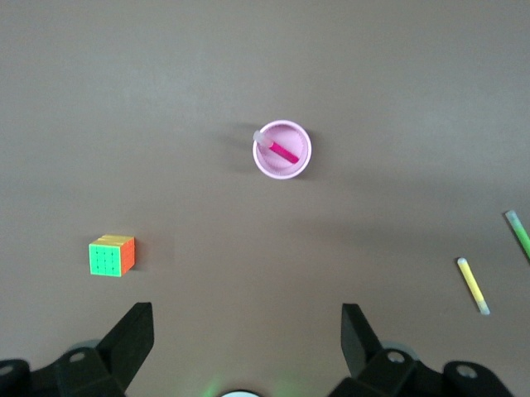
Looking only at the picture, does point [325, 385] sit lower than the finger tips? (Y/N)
Y.
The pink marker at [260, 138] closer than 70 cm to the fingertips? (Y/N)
Y.
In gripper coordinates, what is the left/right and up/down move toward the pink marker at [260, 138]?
0.1 cm left, 12.9 cm up.
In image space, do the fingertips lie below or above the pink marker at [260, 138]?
Below.
